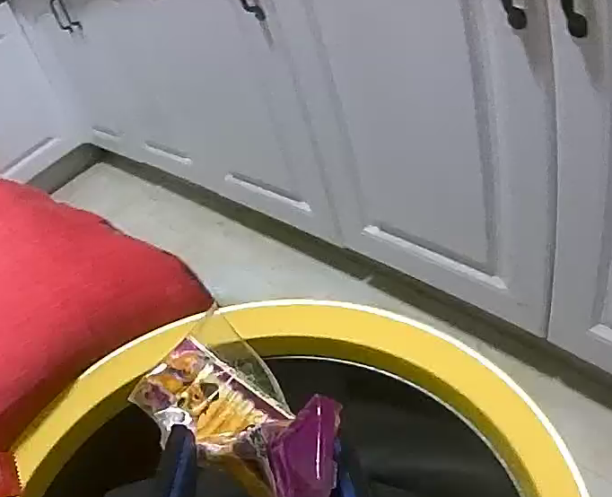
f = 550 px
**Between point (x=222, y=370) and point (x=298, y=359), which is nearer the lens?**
point (x=222, y=370)

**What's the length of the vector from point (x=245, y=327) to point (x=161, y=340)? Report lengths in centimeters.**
4.4 centimetres

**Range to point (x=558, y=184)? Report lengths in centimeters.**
55.0 centimetres

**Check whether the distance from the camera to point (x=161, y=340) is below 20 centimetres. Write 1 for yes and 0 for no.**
0

